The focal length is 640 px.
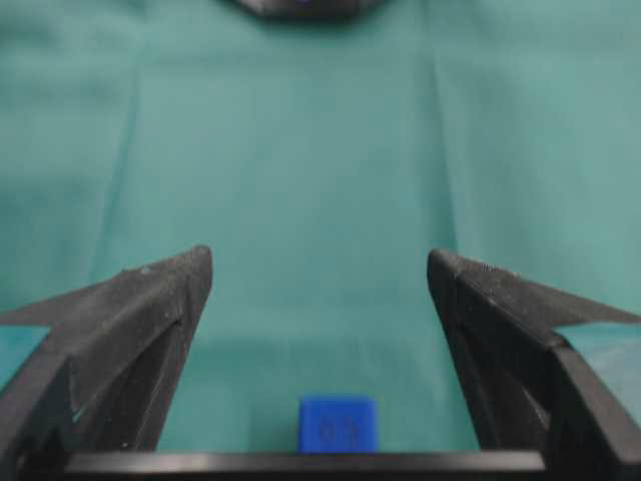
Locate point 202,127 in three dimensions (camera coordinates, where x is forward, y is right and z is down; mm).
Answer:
(479, -80, -82)

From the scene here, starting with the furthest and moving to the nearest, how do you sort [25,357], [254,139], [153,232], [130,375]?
[254,139] > [153,232] > [130,375] > [25,357]

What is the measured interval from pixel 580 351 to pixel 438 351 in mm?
297

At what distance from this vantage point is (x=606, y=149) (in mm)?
465

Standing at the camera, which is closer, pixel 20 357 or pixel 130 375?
pixel 20 357

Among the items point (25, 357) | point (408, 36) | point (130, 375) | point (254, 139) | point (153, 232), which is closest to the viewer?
point (25, 357)

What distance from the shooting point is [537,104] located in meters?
0.49

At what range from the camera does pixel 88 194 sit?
17.61 inches

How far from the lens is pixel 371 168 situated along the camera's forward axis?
457mm

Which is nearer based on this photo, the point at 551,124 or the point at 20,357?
the point at 20,357

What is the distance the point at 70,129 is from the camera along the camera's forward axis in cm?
47.9

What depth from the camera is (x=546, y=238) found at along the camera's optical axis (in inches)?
16.70

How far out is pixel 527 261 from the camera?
41.5 centimetres

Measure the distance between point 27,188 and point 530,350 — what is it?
0.42 m

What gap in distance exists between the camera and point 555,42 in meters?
0.53

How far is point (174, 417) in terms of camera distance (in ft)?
1.19

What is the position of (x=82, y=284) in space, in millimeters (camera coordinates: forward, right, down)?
(409, -146, 31)

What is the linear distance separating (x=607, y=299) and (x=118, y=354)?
1.210ft

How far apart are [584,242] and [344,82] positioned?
0.21 m

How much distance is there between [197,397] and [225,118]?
0.707 ft

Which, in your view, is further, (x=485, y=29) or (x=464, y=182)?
(x=485, y=29)

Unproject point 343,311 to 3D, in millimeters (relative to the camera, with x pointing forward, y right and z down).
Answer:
(399, 21, 47)

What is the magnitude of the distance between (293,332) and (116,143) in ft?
0.66
